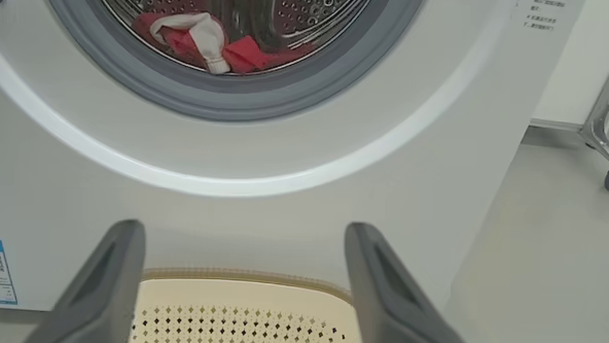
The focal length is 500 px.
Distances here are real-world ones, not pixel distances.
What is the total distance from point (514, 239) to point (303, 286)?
21.15 inches

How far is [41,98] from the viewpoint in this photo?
0.417 meters

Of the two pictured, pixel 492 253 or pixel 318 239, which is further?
pixel 492 253

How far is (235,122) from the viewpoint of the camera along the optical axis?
17.89 inches

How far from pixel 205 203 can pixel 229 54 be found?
14.8cm

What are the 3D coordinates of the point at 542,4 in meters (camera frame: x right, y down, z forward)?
(0.185, -0.129, 0.407)

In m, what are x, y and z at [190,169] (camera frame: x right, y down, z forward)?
(-0.110, 0.000, 0.472)

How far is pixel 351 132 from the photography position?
1.545 feet

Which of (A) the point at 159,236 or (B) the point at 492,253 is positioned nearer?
(A) the point at 159,236

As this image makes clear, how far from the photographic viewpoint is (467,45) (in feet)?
1.435

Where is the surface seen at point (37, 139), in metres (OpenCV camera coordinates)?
(-0.236, -0.028, 0.418)

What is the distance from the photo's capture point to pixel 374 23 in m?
0.416

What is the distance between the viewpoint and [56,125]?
423 mm

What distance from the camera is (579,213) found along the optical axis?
1.008 m

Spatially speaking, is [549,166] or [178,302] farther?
[549,166]

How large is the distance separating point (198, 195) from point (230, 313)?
137 millimetres

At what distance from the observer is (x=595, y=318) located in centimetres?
76.4

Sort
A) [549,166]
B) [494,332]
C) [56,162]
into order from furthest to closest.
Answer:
[549,166]
[494,332]
[56,162]

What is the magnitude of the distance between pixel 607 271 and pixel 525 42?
2.016 ft

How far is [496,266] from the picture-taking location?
0.825m

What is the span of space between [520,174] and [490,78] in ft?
2.394

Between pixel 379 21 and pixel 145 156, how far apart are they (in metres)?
0.241

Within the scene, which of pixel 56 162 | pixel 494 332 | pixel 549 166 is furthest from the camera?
pixel 549 166
